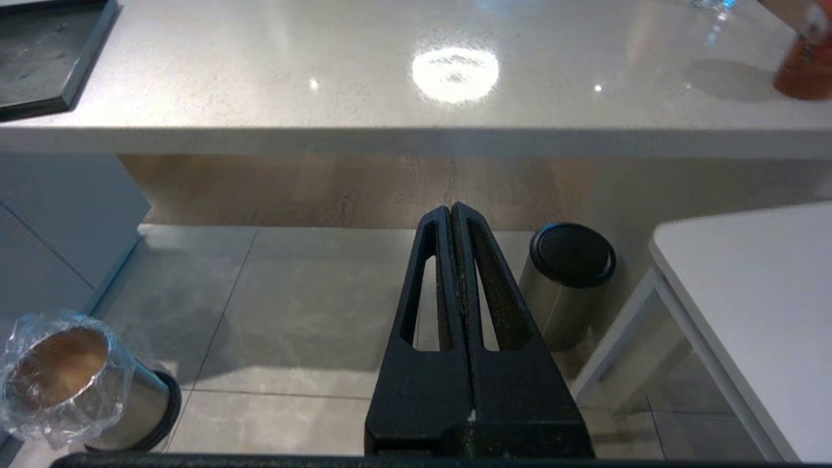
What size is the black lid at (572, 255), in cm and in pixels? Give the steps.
Real span ~ 20.1 cm
Opposite edges: (530, 255), (615, 255)
Span in the image = 615 - 530 = 85 px
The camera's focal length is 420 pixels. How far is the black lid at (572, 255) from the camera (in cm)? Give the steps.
Depth = focal length * real span / span in the image = 420 * 20.1 / 85 = 99.3 cm
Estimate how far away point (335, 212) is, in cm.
151.6
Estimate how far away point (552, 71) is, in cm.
52.3
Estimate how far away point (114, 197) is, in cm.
124.7
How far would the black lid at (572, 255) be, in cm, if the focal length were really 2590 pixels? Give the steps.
Depth = focal length * real span / span in the image = 2590 * 20.1 / 85 = 612.5 cm
